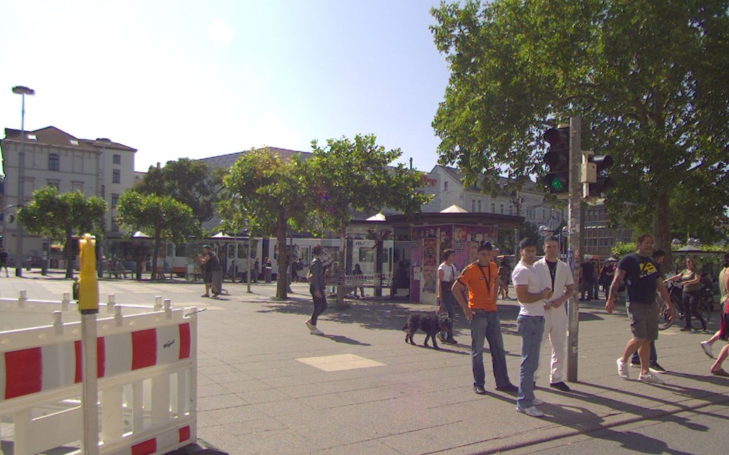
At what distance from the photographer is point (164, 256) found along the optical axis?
148ft

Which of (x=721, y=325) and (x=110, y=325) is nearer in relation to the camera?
(x=110, y=325)

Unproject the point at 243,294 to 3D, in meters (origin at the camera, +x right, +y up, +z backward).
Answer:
(-4.28, -2.29, -19.44)

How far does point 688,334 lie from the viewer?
1155cm

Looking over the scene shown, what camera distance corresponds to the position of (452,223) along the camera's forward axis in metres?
17.3

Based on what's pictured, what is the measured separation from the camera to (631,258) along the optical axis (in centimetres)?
726

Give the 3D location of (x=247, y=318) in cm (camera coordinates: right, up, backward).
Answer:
(-264, -199, -1245)

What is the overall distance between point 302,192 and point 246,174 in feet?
10.2

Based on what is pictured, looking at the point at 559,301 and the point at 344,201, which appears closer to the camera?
the point at 559,301

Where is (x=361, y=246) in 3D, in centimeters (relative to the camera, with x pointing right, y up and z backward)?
(-28, -148, -4458)

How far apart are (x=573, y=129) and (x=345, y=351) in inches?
178

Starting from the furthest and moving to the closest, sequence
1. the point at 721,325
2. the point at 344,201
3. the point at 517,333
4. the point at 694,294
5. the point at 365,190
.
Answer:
the point at 344,201 → the point at 365,190 → the point at 694,294 → the point at 721,325 → the point at 517,333

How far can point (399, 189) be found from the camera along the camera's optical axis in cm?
1472

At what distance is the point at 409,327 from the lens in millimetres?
9659

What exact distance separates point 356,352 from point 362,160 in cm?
767

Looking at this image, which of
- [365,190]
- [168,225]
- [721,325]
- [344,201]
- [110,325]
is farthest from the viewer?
[168,225]

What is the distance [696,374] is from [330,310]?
8937 millimetres

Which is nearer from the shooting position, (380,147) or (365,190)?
(365,190)

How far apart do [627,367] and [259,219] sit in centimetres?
1408

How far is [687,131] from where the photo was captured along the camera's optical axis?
1925 centimetres

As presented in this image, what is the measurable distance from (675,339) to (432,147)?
57.3 ft

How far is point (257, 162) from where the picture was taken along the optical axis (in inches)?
696

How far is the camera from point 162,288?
68.5 ft
